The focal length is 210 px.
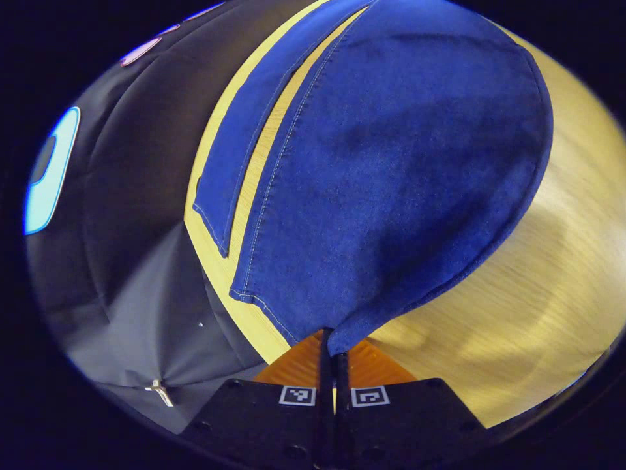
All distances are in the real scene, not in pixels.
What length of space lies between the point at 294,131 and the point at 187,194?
360 mm

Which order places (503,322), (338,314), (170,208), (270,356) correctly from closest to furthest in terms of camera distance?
(503,322) → (338,314) → (270,356) → (170,208)

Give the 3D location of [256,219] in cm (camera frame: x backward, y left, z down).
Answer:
(-19.4, 5.4, -1.7)

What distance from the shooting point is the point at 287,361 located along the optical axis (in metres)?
0.09

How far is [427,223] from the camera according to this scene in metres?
0.09

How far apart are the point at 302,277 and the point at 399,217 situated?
89 mm

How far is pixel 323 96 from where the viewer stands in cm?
13.0

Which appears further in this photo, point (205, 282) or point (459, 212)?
point (205, 282)

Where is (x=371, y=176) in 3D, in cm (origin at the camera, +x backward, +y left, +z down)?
(-11.0, -3.2, -3.7)

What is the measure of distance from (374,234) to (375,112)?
0.277 ft

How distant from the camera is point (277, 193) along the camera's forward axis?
0.562 feet

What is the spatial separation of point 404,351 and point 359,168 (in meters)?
0.13

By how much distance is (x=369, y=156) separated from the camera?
0.11 meters

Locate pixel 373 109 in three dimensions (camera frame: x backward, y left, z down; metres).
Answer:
(-0.102, -0.034, -0.088)

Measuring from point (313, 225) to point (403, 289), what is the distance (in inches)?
3.00

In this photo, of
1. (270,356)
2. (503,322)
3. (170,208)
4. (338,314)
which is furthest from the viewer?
(170,208)

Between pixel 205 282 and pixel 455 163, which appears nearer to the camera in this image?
pixel 455 163

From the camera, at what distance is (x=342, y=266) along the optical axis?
0.13 meters

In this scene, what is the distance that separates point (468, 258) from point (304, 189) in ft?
0.38

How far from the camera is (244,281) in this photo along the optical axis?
8.33 inches

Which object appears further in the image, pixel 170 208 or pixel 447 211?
pixel 170 208

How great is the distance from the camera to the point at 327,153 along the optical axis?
0.13 meters

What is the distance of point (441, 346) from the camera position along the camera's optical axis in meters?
0.09
